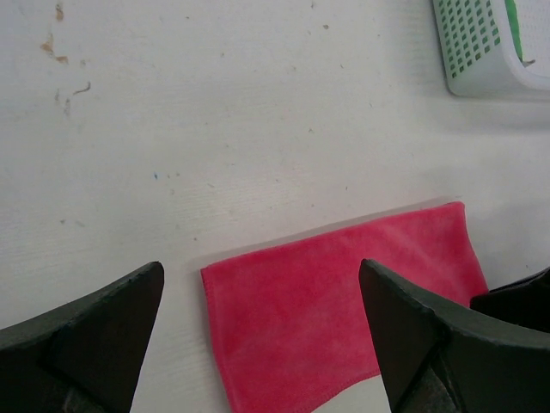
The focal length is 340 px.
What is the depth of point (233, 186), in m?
0.307
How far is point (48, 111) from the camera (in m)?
0.261
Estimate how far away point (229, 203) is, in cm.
30.4
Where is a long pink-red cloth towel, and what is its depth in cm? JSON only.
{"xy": [293, 344], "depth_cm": 30.2}
